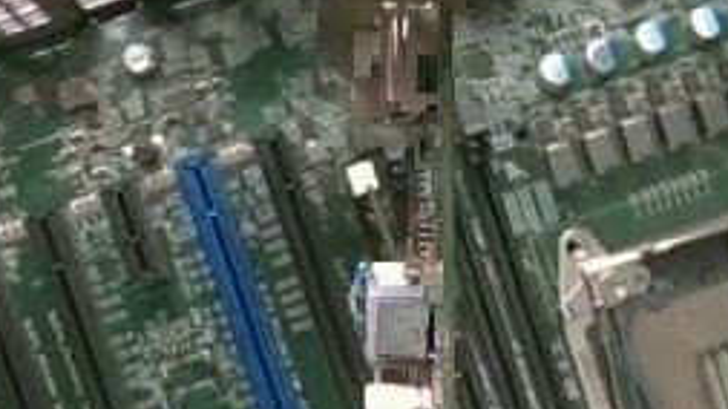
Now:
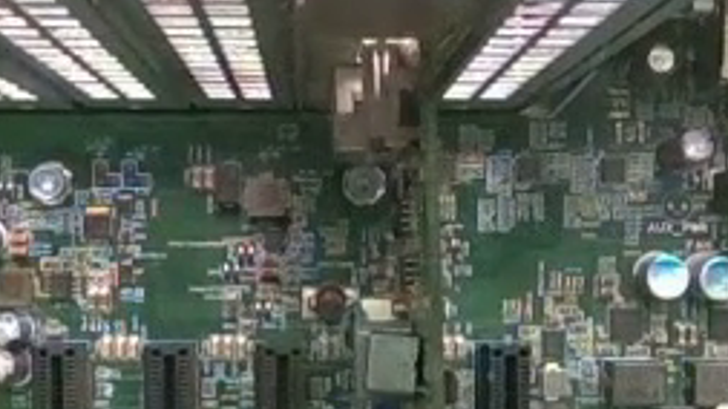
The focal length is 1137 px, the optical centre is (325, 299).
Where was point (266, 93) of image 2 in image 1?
[42, 16]
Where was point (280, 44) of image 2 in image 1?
out of view
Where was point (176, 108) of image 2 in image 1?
out of view
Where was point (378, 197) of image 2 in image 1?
[152, 65]
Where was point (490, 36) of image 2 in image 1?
out of view
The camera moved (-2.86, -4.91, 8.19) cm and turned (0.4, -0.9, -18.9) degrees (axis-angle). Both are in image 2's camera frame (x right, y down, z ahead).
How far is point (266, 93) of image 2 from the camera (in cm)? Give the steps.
In image 1: (42, 16)
Lens distortion: small
Corrected for the turn = (42, 16) rotated by (-0.4, 0.9, 18.9) degrees = (166, -48)
Disparity in y = -48 − 93 = -141 px
Pixels from centre = -48 − 299 = -347 px
Depth = (focal length × move down − pixels from centre × move ahead) ÷ disparity = (1137 × (-4.91) − (-347) × 8.19) ÷ (-141) = (-5582.67 − (-2841.93)) ÷ (-141) = -2740.74 ÷ (-141) = 19.4 cm
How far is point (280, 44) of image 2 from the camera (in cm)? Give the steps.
In image 1: out of view, so can't triangulate
Depth by eye ≈ 14.8 cm
